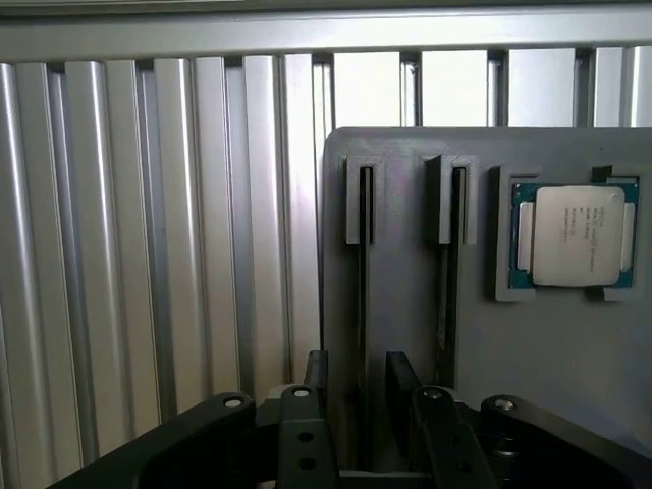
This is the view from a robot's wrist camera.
**Report the depth value at the point at [23, 222]. Answer in a sentence.**
In camera coordinates, the point at [23, 222] has a depth of 7.3 inches.

**how far is the point at [23, 222] from the point at [74, 145] in real life
Answer in a sentence.**
From the point at [74, 145] to the point at [23, 222] it is 1.7 inches.

**Give the depth of the point at [489, 369] relative to the camera. Answer in a sentence.**
Judging by eye, the point at [489, 369] is 7.3 inches from the camera.

